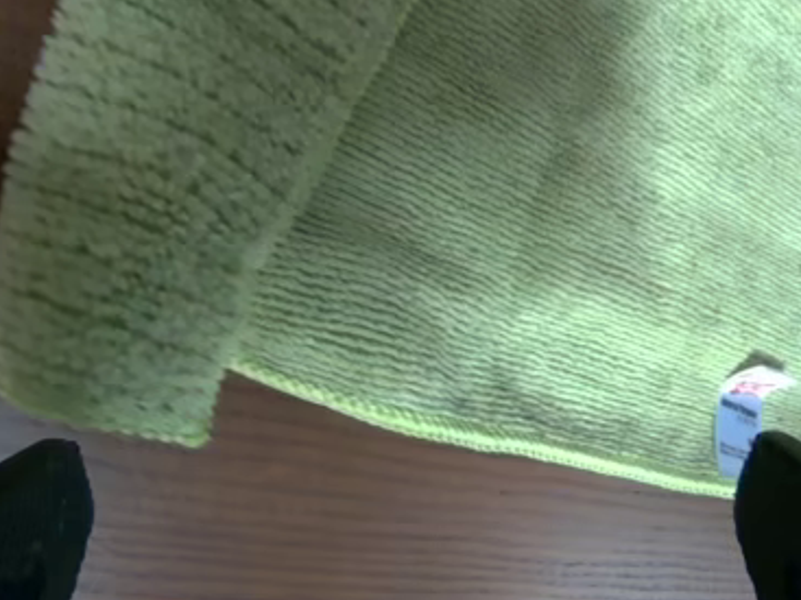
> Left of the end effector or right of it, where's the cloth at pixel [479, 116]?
right
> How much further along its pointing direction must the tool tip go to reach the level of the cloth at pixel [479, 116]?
8.1 cm
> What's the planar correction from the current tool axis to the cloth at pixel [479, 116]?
1.8 cm right / 2.3 cm up
